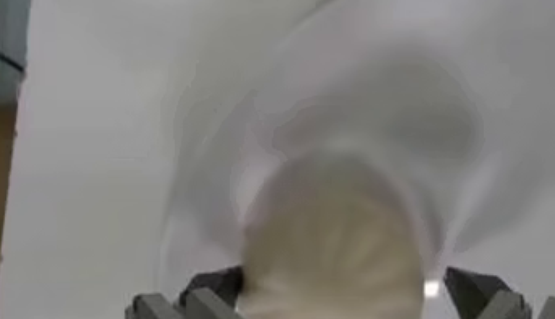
> How much distance separates the camera from the point at (413, 144), in inches? Return JSON.
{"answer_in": 9.4}
> What's the distance from my viewpoint to the point at (127, 217), in inches? Return JSON.
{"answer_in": 10.1}
> What distance is the point at (89, 266) from the camera at, in inches? Return JSON.
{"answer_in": 10.2}
> How far is it from the point at (303, 31) over to the point at (89, 266), in inches? Return JSON.
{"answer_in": 5.9}
> Measure the straight-line distance from the point at (460, 117) to the point at (534, 80). Use inches. Return JSON.
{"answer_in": 1.5}
